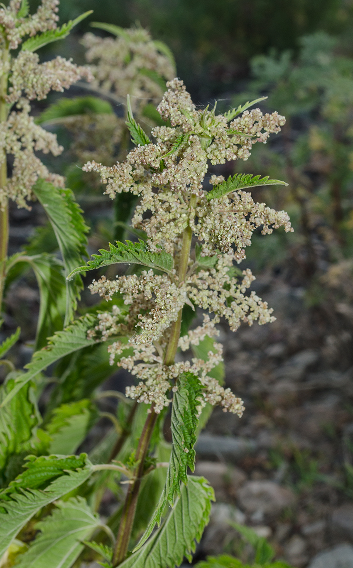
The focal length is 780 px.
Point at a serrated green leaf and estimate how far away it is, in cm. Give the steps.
Position in the image: (180, 444)
Endpoints: (140, 546), (193, 374)
Size in pixels = √((193 - 140)² + (546 - 374)²) = 180 px
Physical size ≈ 7.6 cm
Depth = focal length · physical size / size in pixels = 780 · 7.6 / 180 = 32.9 cm
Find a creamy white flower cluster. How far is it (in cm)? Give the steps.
Position in the image: (186, 147)
Endpoints: (102, 181), (276, 113)
Size in pixels = √((276 - 102)² + (181 - 113)²) = 187 px
Physical size ≈ 7.8 cm
Depth = focal length · physical size / size in pixels = 780 · 7.8 / 187 = 32.5 cm
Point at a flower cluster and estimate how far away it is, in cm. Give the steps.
Position in the image: (209, 260)
Endpoints: (167, 404), (181, 81)
Size in pixels = √((181 - 167)² + (404 - 81)²) = 323 px
Physical size ≈ 13.8 cm
Depth = focal length · physical size / size in pixels = 780 · 13.8 / 323 = 33.3 cm
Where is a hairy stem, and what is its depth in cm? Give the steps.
Position in the image: (149, 419)
Endpoints: (118, 564), (195, 197)
Size in pixels = √((195 - 118)² + (564 - 197)²) = 375 px
Physical size ≈ 18.1 cm
Depth = focal length · physical size / size in pixels = 780 · 18.1 / 375 = 37.6 cm
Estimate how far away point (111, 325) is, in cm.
36.8
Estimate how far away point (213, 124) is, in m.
0.329
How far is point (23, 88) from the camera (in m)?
0.399
